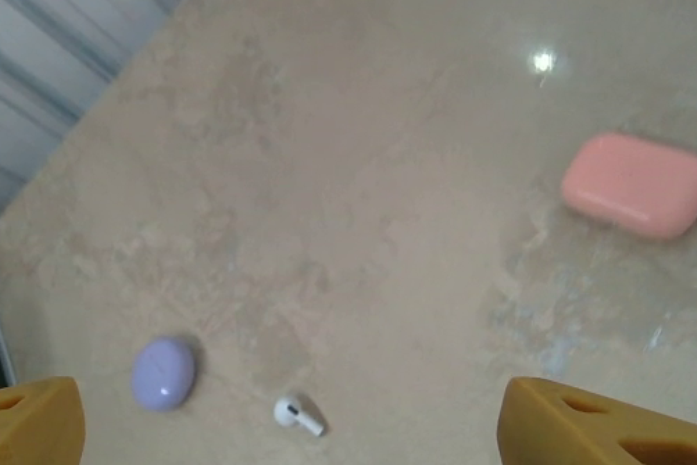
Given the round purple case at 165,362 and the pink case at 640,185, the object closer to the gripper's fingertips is the pink case.
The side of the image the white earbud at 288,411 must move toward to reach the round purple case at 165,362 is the left.
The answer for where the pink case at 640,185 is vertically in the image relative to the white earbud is up.
